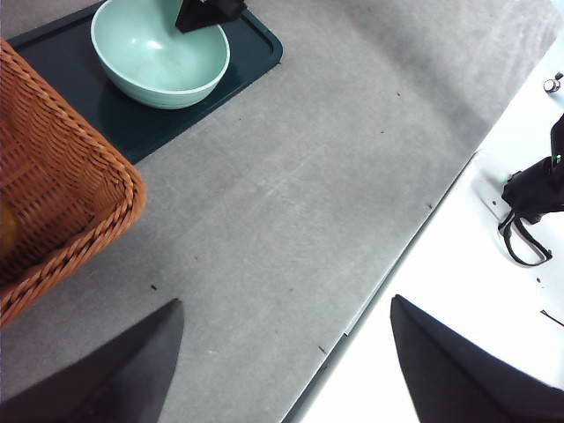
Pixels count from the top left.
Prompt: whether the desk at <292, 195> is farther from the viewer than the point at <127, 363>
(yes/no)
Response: Yes.

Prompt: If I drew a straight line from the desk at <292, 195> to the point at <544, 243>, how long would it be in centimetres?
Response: 33.3

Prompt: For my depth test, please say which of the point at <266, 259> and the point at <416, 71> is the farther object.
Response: point at <416, 71>

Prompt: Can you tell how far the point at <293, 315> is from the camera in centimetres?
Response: 36.9

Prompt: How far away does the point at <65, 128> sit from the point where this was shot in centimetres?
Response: 30.5

